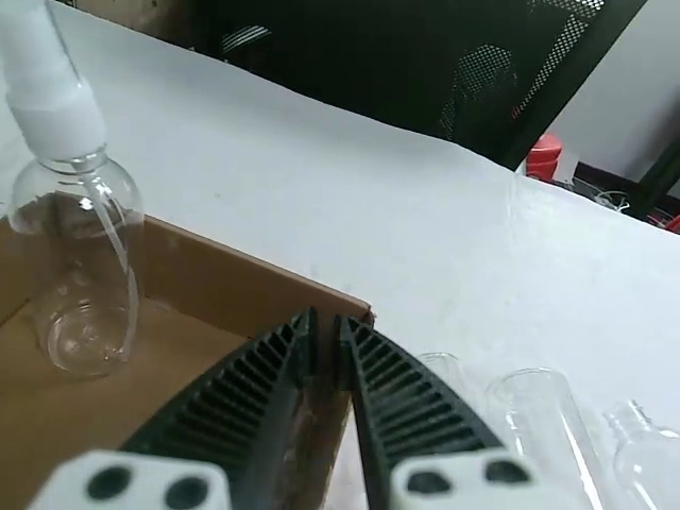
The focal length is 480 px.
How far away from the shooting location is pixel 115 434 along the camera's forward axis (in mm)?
195

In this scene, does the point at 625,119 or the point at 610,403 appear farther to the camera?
the point at 625,119

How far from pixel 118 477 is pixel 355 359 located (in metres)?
0.054

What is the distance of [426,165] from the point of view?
1.375ft

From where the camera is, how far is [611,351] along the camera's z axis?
1.022 ft

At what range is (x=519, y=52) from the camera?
473 millimetres

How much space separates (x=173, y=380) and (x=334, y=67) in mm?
409

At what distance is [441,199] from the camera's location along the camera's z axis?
0.386 metres

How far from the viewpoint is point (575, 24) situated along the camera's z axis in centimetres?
43.6

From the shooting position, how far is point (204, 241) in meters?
0.204

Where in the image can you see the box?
(255, 278)

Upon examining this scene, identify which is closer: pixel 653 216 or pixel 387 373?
pixel 387 373

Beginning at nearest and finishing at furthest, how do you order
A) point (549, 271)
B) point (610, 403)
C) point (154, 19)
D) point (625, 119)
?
point (610, 403) < point (549, 271) < point (154, 19) < point (625, 119)

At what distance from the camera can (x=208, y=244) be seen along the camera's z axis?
0.670 ft

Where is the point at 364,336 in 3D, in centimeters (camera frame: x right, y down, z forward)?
(0.4, 2.1, 12.6)

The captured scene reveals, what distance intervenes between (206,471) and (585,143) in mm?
2481

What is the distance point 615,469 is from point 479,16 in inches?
15.09

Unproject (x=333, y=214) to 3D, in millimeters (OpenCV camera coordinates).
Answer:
(-11, -29, 336)
